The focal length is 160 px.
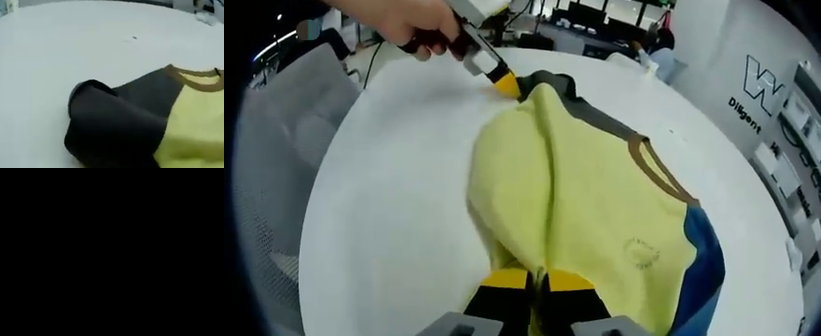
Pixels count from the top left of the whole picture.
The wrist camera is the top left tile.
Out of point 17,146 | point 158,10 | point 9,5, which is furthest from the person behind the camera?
point 158,10

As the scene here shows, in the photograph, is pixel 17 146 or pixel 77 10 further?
pixel 77 10

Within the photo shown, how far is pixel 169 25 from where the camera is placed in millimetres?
518

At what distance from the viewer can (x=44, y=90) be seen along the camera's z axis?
195mm

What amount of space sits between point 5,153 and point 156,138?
0.14 meters

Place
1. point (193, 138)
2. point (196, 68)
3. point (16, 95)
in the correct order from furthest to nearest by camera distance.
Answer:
point (196, 68) → point (16, 95) → point (193, 138)

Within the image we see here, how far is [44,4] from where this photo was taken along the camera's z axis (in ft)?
2.33

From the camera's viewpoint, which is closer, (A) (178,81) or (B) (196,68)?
(A) (178,81)

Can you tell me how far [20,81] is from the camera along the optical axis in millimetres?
209

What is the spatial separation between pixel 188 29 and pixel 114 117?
0.56 meters

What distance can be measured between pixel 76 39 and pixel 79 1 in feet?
1.77

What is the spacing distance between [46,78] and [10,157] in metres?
0.12

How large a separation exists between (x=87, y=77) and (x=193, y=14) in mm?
1030

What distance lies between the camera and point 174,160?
111mm

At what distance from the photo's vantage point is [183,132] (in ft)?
0.36

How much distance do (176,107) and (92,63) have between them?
0.14 meters

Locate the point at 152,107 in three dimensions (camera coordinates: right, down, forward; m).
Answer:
(0.047, 0.026, 0.181)

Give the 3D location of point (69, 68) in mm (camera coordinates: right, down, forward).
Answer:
(-66, -25, 240)

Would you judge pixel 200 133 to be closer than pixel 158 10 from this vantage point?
Yes

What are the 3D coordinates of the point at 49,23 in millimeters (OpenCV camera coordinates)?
(-181, -183, 425)

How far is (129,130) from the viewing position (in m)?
0.11

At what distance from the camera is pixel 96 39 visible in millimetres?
334

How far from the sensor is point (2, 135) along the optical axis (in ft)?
0.44
